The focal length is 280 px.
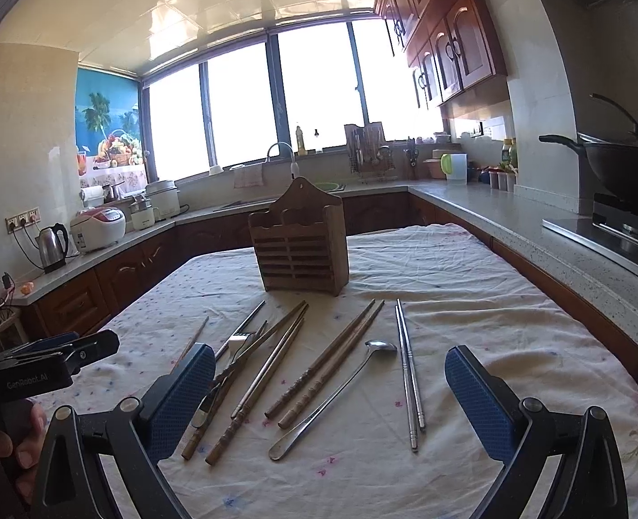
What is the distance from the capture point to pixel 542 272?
331 millimetres

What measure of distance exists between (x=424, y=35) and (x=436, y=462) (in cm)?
174.4

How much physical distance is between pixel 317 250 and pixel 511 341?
0.971ft

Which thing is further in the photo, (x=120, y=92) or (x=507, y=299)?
(x=120, y=92)

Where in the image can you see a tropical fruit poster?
[107, 123]

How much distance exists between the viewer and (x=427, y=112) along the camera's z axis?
70.23 inches

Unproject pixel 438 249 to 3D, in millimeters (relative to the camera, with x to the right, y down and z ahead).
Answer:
(252, -22, 549)

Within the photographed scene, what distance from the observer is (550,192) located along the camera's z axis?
0.607 meters

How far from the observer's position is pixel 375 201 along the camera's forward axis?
56.48 inches

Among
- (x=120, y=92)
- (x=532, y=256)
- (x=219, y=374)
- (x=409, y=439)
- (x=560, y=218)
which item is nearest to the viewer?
(x=409, y=439)

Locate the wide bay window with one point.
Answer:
(278,105)

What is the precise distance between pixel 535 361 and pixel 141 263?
1.588 meters

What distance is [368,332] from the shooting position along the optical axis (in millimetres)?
320

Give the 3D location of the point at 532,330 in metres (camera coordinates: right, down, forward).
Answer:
(0.250, 0.082, 0.245)

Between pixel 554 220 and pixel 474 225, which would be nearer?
pixel 554 220

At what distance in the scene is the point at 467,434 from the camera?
15.6 cm

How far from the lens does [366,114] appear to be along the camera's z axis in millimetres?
1938

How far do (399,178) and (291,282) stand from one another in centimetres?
153.3

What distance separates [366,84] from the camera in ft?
6.120
